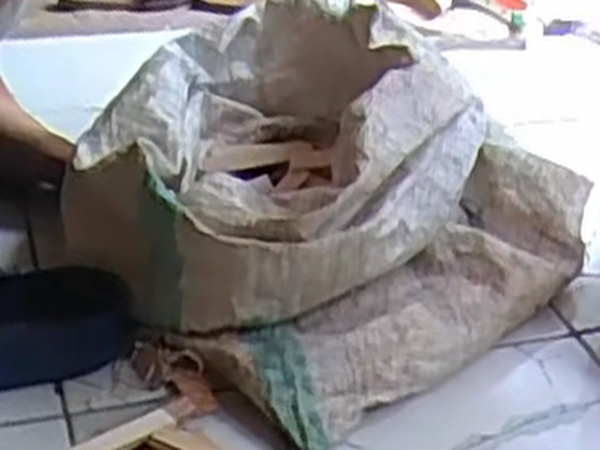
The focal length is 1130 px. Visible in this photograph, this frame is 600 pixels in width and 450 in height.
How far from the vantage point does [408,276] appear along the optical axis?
0.871m

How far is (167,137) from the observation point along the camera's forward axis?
0.911 meters

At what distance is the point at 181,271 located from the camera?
2.577 feet

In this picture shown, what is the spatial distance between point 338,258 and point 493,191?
23.2 centimetres

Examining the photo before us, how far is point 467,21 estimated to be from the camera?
164.4 cm

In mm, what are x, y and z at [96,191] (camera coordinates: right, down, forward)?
(-145, -24, 814)

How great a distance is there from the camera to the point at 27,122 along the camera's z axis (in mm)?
1048

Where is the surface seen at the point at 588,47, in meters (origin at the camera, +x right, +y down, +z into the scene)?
(0.392, -0.241, 1.515)

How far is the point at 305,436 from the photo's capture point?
2.479ft

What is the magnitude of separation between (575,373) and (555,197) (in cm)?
17.8

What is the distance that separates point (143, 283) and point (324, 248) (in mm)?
136

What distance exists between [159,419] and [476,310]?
250 millimetres

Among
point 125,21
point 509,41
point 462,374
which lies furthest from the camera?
point 125,21

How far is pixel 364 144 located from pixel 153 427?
23.9 cm

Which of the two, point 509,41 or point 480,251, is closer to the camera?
point 480,251

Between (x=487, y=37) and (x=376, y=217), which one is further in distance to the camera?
(x=487, y=37)

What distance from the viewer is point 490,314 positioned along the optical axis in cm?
84.4

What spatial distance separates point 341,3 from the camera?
42.99 inches

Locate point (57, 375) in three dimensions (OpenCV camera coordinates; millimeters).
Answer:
(-171, 107, 815)

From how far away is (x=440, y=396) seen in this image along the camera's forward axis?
2.658 ft

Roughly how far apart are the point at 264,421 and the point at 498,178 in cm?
31.5

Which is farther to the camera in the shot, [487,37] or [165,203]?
[487,37]

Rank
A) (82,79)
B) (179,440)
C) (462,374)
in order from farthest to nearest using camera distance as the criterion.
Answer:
(82,79)
(462,374)
(179,440)
